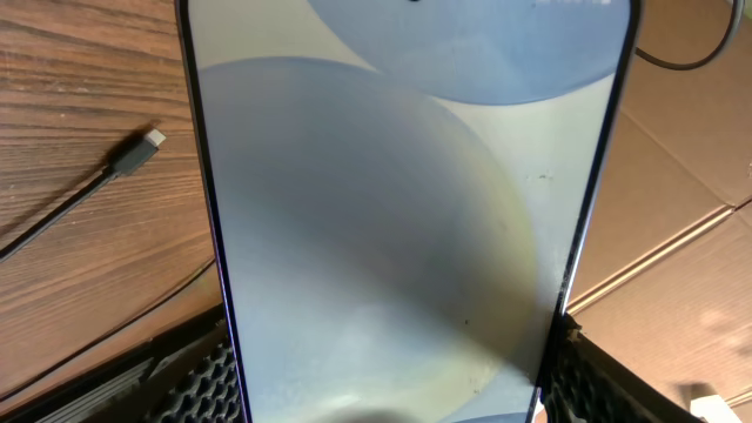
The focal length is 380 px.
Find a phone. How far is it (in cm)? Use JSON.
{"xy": [403, 118], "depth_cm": 6.3}
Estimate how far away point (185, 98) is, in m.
0.19
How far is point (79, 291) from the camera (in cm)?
25.8
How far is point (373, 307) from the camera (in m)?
0.08
